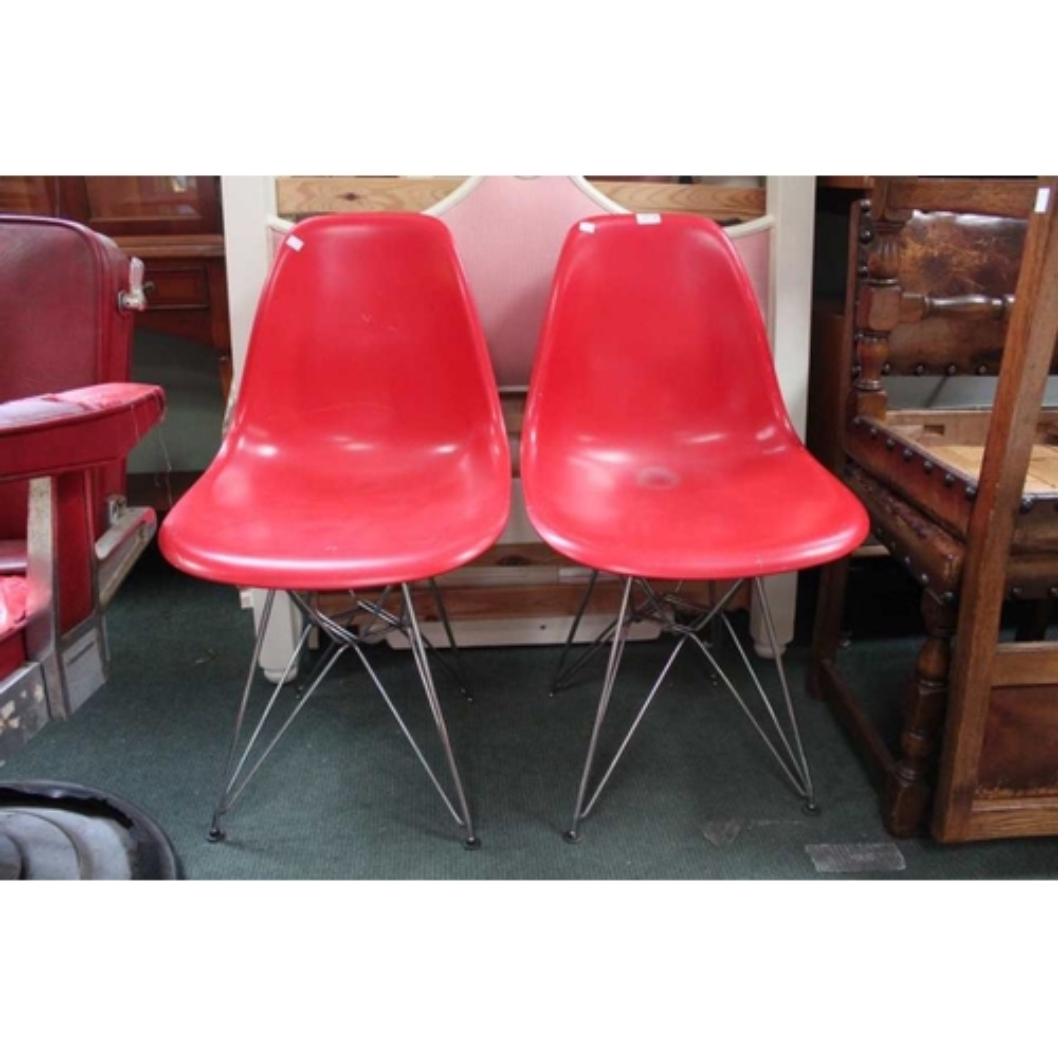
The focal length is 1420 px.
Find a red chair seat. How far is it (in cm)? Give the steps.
Position in the image: (329, 530)
Opposite edges: (163, 534), (506, 508)
Apparent size = sqrt((506 - 163)**2 + (534 - 508)**2) = 344 px
Real size ~ 43.9 cm
Depth = focal length * real size / apparent size = 1420 * 43.9 / 344 = 181.2 cm
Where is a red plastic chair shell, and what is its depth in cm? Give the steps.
Position in the image: (354, 422)
Opposite edges: (295, 587), (426, 219)
Apparent size = sqrt((426 - 295)**2 + (587 - 219)**2) = 391 px
Real size ~ 55.0 cm
Depth = focal length * real size / apparent size = 1420 * 55.0 / 391 = 199.7 cm
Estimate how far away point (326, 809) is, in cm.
198.7
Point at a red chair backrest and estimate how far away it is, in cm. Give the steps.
Position in the image: (367, 341)
Opposite edges: (246, 365), (479, 324)
Apparent size = sqrt((479 - 246)**2 + (365 - 324)**2) = 237 px
Real size ~ 33.4 cm
Depth = focal length * real size / apparent size = 1420 * 33.4 / 237 = 200.1 cm
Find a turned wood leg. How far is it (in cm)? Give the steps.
Position in the image: (921, 724)
Opposite edges: (902, 836), (942, 604)
Apparent size = sqrt((942 - 902)**2 + (836 - 604)**2) = 235 px
Real size ~ 30.9 cm
Depth = focal length * real size / apparent size = 1420 * 30.9 / 235 = 186.7 cm
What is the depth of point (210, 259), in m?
2.486
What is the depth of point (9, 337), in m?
1.710
